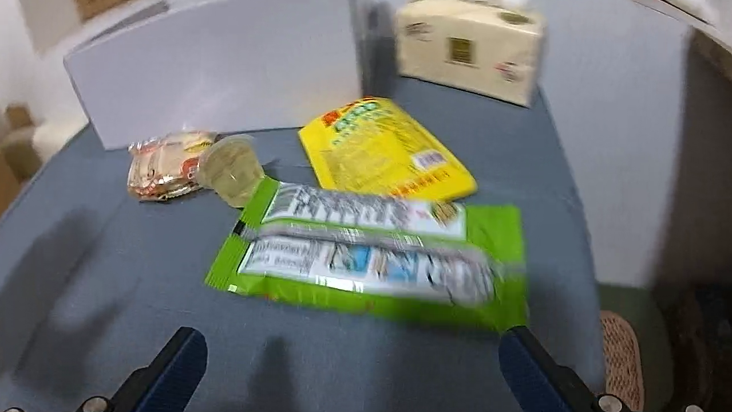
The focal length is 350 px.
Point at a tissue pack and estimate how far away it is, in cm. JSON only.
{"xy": [452, 40], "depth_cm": 27.3}
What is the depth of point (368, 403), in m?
0.147
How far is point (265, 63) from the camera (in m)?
0.235
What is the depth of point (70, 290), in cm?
20.4
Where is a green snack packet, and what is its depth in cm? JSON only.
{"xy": [414, 261], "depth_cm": 16.8}
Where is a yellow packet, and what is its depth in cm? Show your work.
Position in the image: (367, 146)
Edges: (300, 137), (453, 154)
Span in pixels = sqrt((453 - 300)**2 + (154 - 137)**2) = 154 px
Actual span ~ 11.4 cm
Depth = focal length * actual span / span in pixels = 350 * 11.4 / 154 = 25.9 cm
